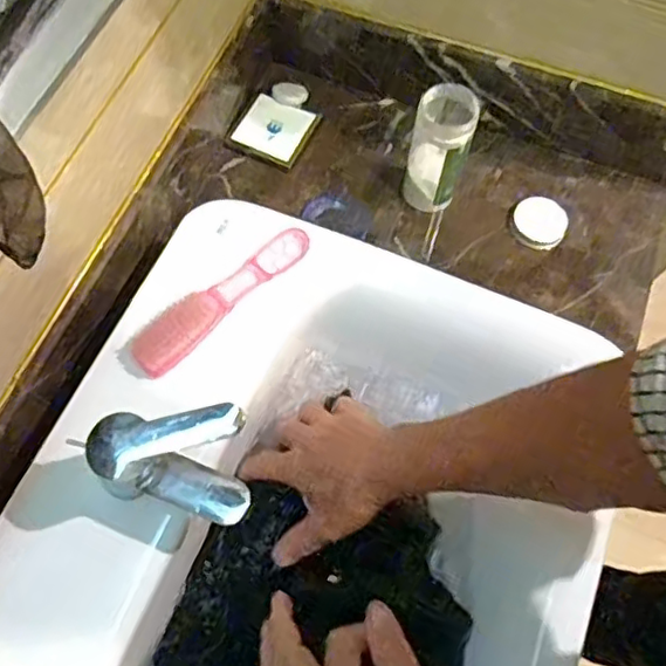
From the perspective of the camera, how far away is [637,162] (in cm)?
79.0

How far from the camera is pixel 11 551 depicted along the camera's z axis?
1.813ft

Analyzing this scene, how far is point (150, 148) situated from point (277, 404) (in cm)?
28.5

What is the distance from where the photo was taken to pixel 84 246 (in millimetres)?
610

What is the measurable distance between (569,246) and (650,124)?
0.152m

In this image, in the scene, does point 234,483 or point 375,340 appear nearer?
point 234,483

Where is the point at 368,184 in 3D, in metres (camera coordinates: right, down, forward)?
(0.040, -0.174, 0.800)

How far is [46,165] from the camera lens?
0.541 meters

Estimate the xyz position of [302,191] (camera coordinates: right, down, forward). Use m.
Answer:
(-0.036, -0.165, 0.791)

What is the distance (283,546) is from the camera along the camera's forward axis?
595 mm

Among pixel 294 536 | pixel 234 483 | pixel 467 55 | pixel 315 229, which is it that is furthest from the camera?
pixel 467 55

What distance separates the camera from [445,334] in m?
0.664

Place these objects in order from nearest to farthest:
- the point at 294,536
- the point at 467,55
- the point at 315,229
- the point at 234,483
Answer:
1. the point at 234,483
2. the point at 294,536
3. the point at 315,229
4. the point at 467,55

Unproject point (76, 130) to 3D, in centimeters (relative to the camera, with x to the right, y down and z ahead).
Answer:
(-21.6, -17.1, 56.0)

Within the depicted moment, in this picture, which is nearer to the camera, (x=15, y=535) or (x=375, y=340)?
(x=15, y=535)

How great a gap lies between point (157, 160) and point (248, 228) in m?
0.123

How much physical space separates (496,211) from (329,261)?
249mm

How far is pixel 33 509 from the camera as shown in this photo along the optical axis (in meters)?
0.564

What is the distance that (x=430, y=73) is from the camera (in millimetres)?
788

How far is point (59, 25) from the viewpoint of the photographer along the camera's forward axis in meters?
0.439

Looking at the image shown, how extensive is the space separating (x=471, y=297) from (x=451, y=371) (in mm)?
74

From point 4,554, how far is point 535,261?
1.965 feet

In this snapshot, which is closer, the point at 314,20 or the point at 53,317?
the point at 53,317
